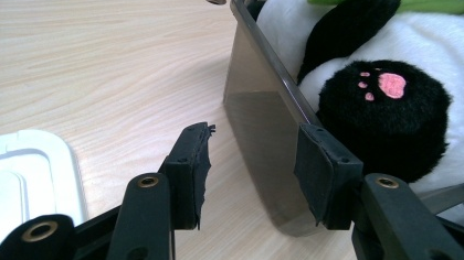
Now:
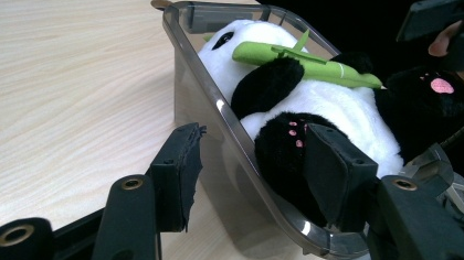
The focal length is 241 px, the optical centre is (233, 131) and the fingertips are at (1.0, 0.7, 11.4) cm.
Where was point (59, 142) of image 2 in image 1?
[127, 112]
